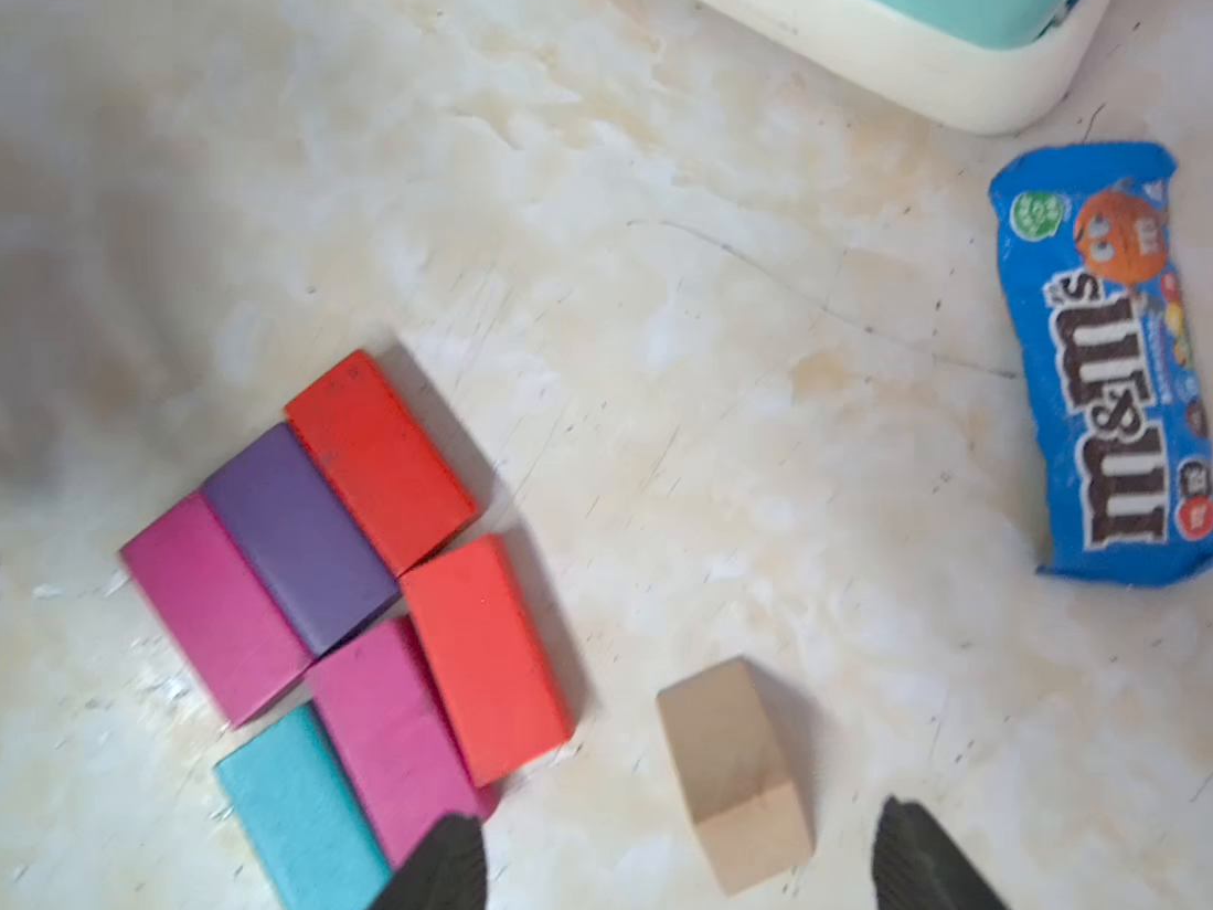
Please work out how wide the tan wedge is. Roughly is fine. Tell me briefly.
The tan wedge has a width of 32 mm.
